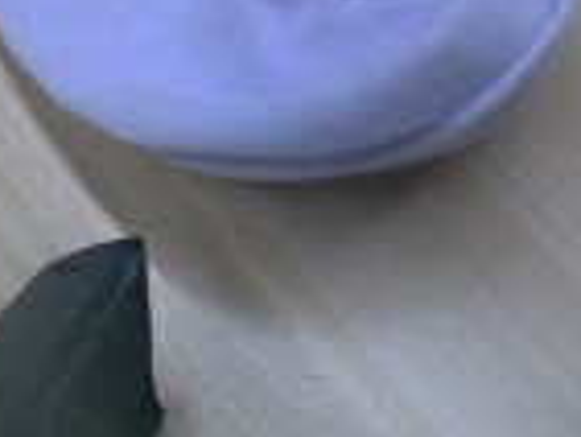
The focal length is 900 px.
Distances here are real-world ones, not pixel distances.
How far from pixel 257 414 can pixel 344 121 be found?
0.04 m

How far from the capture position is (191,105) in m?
0.11

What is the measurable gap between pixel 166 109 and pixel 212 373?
0.03 metres

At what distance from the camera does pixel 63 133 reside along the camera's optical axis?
0.13 m

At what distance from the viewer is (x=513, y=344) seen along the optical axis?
0.11 m

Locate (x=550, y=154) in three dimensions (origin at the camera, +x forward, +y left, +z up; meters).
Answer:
(0.123, -0.036, 0.009)

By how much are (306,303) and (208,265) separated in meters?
0.01

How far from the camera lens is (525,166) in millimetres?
122

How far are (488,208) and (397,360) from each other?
2.5cm

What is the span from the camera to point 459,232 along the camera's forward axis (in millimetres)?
117

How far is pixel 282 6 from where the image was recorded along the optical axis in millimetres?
129

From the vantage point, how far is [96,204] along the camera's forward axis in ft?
0.40

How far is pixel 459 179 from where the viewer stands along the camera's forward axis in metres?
0.12

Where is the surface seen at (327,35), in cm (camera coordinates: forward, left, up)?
(12.4, -0.5, 2.5)

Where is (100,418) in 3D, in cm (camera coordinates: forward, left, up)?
(7.7, 1.6, -1.7)

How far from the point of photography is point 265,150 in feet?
0.34
